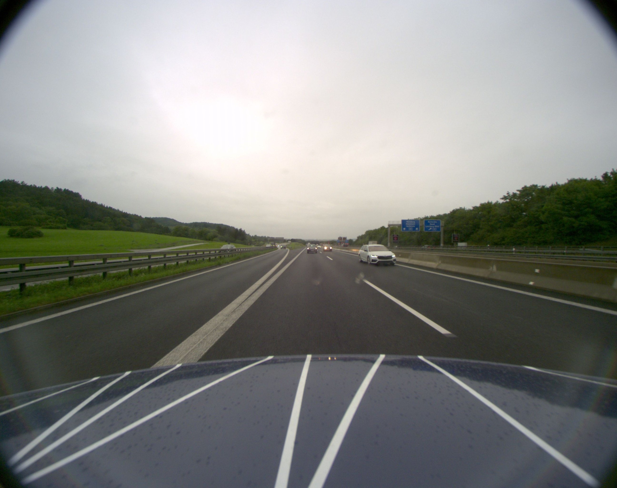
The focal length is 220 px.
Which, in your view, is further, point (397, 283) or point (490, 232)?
point (490, 232)

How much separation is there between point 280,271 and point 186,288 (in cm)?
586

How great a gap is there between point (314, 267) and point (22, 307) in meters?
12.5

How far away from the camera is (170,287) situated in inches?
357

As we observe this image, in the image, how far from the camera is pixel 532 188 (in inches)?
1848

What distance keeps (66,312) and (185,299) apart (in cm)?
281

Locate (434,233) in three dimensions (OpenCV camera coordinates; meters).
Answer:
(42.41, -4.43, 73.63)

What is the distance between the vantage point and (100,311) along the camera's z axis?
6.00 meters

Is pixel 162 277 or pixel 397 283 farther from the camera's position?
pixel 162 277

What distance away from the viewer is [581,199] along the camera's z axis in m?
33.1

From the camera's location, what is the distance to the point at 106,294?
25.7 ft

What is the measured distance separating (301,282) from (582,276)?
8.44 metres

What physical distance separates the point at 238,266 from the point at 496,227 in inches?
2610

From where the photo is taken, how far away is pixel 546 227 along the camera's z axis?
3812 cm

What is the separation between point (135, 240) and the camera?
75.9m

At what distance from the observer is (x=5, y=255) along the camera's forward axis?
37209 mm

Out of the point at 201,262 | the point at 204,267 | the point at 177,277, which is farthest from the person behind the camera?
the point at 201,262

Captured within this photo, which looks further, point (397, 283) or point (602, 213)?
point (602, 213)

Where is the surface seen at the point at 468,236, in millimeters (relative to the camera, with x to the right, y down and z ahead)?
(46225, -2977, 62908)

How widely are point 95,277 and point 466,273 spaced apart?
15.4m

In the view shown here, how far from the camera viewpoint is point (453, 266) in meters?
10.9

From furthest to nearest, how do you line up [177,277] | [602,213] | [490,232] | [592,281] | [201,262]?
1. [490,232]
2. [602,213]
3. [201,262]
4. [177,277]
5. [592,281]

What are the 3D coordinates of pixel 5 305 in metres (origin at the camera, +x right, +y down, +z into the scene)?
(-8.10, 1.58, 5.77)
